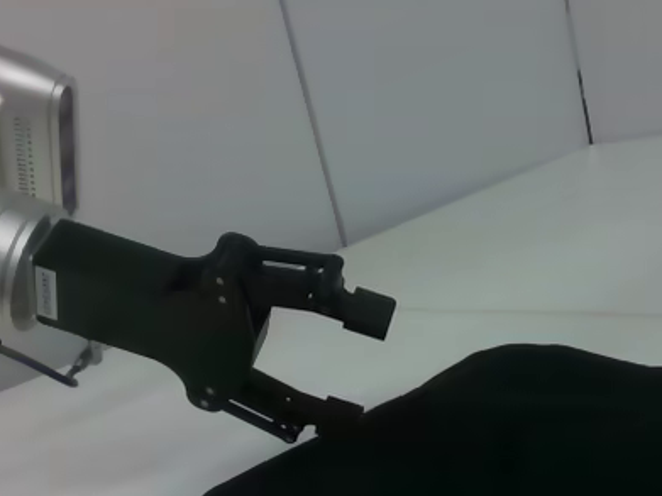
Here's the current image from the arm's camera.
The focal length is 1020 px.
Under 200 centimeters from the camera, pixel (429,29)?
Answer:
yes
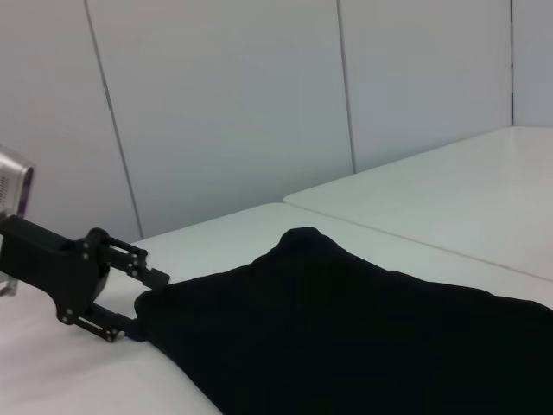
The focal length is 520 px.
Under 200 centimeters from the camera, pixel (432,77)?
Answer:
yes
